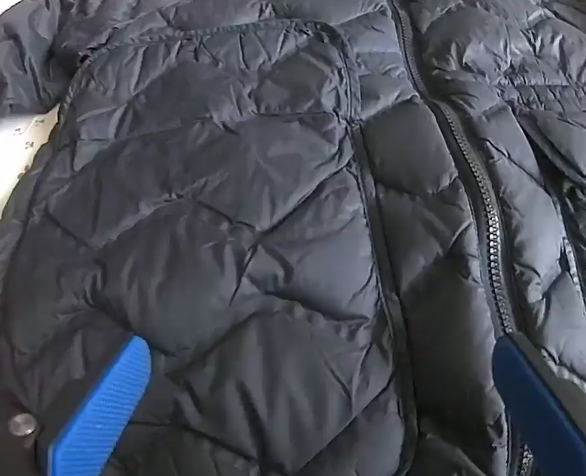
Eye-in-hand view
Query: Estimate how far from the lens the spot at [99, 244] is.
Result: around 20.7 cm
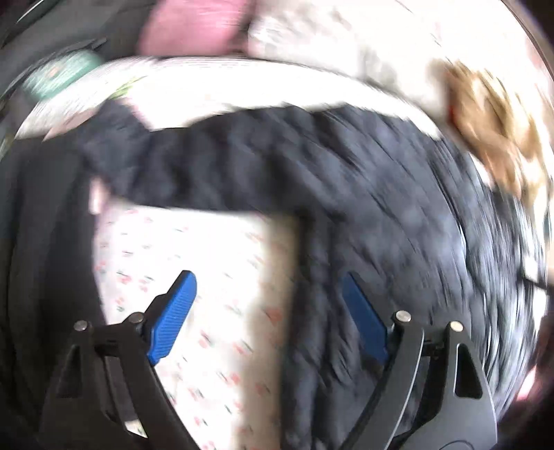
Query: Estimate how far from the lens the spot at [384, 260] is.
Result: around 20.0 cm
